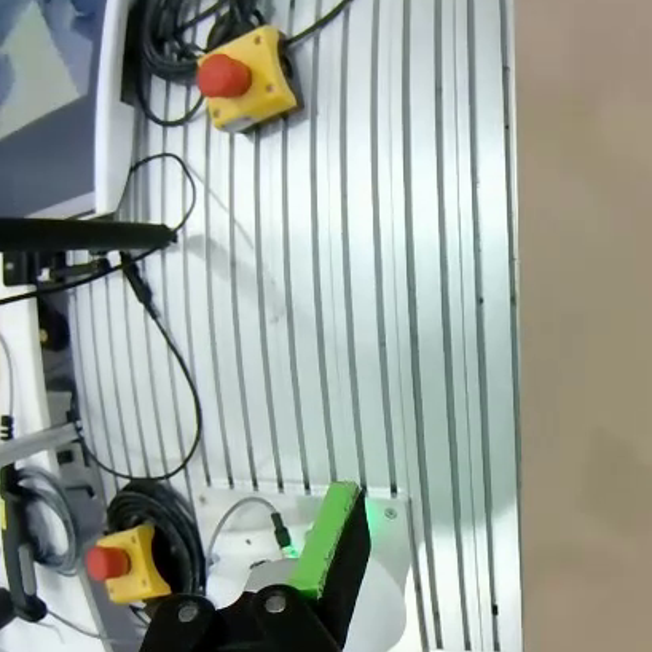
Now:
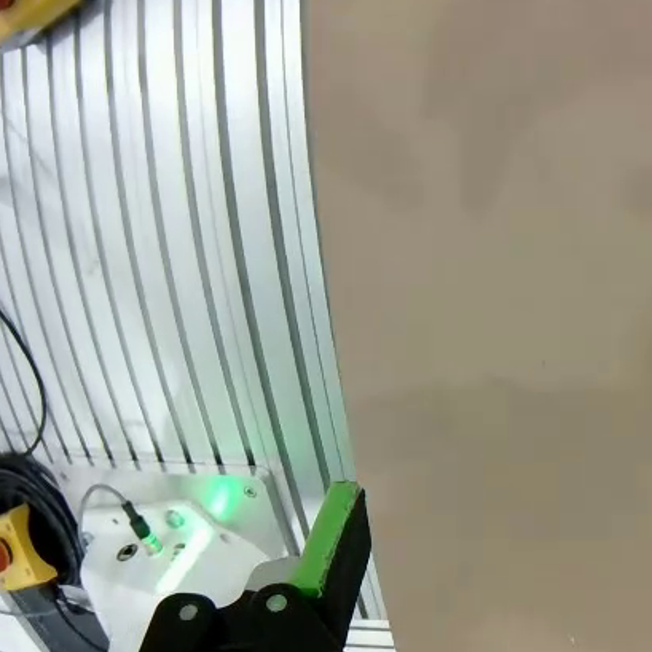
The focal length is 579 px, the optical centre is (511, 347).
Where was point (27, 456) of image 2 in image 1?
[162, 481]
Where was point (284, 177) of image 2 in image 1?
[454, 258]
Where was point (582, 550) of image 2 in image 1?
out of view
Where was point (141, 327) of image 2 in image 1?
[314, 368]
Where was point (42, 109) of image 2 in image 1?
[246, 185]
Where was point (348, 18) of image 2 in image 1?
[543, 134]
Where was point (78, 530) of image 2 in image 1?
[205, 550]
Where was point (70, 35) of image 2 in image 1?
[279, 133]
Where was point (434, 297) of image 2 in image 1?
[590, 305]
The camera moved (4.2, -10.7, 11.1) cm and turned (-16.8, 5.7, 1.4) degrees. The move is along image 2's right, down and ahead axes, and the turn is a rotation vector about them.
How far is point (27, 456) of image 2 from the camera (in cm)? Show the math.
In image 1: (162, 481)
Lens distortion: too large to triangulate
Depth ≈ 41.9 cm
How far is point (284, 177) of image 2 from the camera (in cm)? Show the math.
In image 1: (454, 258)
Lens distortion: too large to triangulate
Depth ≈ 32.9 cm
